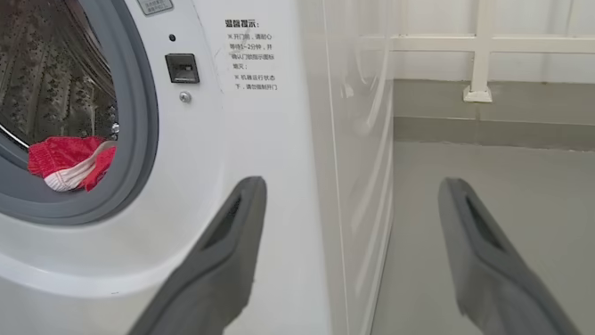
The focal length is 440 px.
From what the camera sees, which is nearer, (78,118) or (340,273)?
(340,273)

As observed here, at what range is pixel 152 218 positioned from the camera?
0.411 meters

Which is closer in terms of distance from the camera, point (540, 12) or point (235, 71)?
point (235, 71)

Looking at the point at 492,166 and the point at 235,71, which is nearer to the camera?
the point at 235,71

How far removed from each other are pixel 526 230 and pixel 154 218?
0.647 m

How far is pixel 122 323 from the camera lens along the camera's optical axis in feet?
1.572

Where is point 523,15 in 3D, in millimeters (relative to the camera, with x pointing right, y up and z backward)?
(557, 373, -1005)

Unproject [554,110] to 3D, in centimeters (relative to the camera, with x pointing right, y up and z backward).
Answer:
(60.8, 13.3, -98.0)

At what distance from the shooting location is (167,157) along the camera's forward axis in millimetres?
366

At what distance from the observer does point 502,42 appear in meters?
0.977

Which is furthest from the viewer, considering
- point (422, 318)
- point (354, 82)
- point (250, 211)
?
point (422, 318)

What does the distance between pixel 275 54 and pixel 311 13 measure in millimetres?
34

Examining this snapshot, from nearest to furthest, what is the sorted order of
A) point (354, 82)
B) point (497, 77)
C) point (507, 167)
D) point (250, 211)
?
1. point (250, 211)
2. point (354, 82)
3. point (507, 167)
4. point (497, 77)

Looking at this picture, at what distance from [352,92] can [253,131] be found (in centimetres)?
12.1

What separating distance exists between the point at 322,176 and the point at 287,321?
15.2 centimetres

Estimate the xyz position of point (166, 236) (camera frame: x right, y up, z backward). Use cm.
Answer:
(-11.9, -6.2, -41.9)

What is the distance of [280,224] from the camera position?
343mm

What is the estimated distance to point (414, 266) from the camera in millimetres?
726

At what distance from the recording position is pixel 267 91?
283 mm

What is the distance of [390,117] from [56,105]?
487 millimetres

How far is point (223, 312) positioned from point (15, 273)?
1.693 ft

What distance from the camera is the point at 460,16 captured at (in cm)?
102.1

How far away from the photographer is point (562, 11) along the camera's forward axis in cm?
97.5
